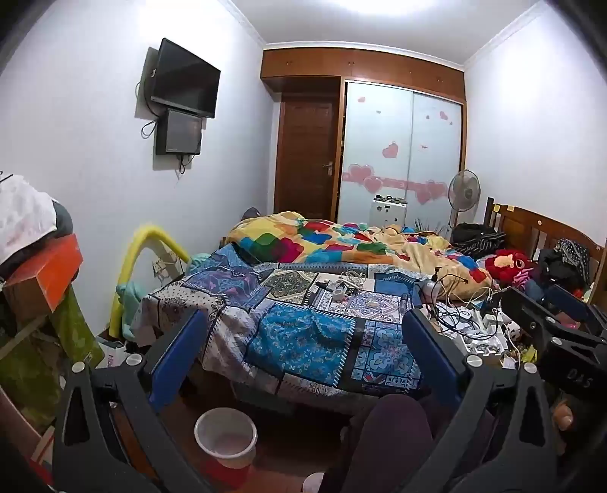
- camera-to-surface at column 139, row 138 distance: 0.94 m.
- direct distance the surface at column 241, row 297–the surface at column 196, row 114: 1.35 m.
- distance camera to the surface at column 407, row 63: 1.88 m.
- the surface at column 236, row 151 camera depth: 2.15 m.
- the surface at column 475, row 273 depth estimate: 0.92 m.
- Euclidean the surface at column 139, row 138–the surface at column 475, row 273: 1.91 m.
- the surface at column 481, row 210–the surface at column 236, row 151 distance: 2.53 m.
- foreground pick, the surface at column 196, row 114 vs the surface at column 241, row 297: The surface at column 241, row 297.
